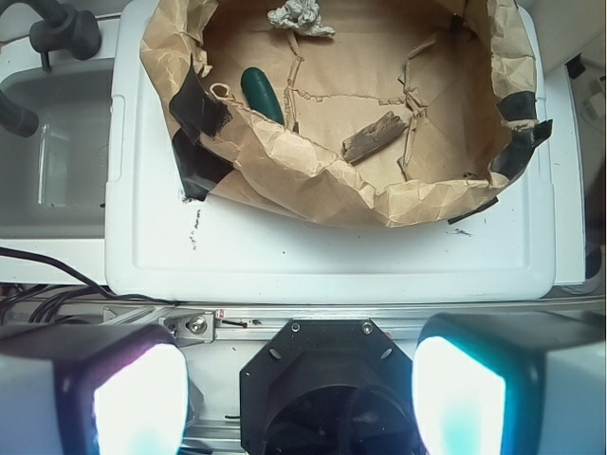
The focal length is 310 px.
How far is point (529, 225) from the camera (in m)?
0.278
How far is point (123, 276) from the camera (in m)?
0.283
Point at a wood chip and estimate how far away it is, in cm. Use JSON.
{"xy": [377, 135], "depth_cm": 27.0}
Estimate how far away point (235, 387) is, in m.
0.282
